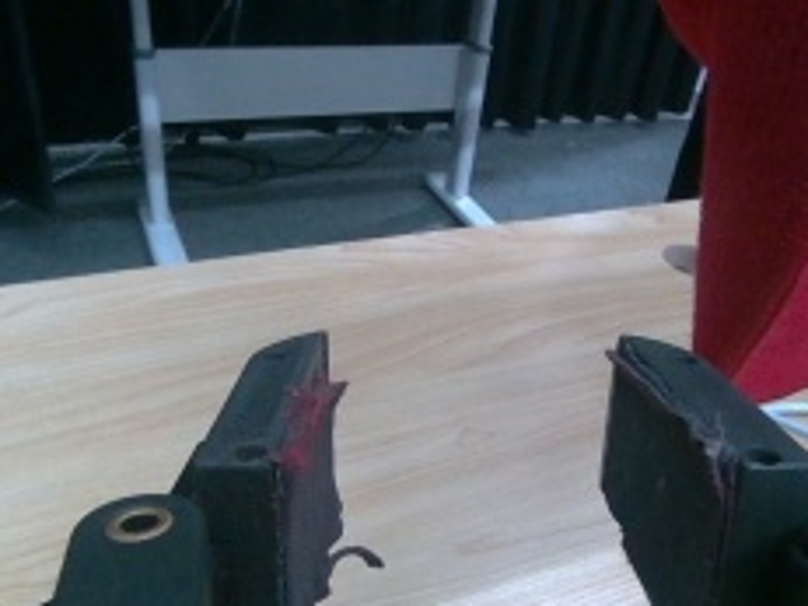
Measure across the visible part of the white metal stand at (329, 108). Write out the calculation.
Real span ≈ 74.4 cm
Edge pixels: (141, 108), (480, 108)
Span in pixels = 480 - 141 = 339 px
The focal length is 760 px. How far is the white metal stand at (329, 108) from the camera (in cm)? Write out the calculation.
Distance from the camera = focal length · real span / span in pixels = 760 · 74.4 / 339 = 166.8 cm
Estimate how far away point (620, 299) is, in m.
0.463
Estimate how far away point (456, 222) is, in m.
1.868
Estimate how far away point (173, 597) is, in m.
0.061
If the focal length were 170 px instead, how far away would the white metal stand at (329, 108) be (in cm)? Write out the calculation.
Distance from the camera = focal length · real span / span in pixels = 170 · 74.4 / 339 = 37.3 cm
